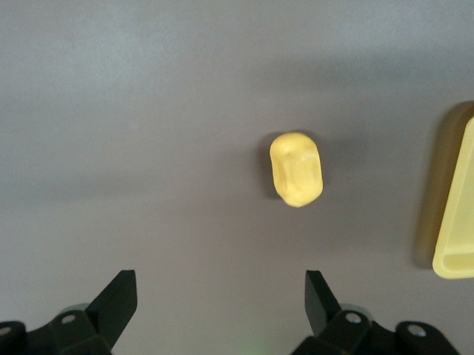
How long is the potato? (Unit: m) 0.09
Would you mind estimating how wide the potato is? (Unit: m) 0.06
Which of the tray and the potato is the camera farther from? tray
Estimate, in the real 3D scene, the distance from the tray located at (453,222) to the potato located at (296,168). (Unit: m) 0.26
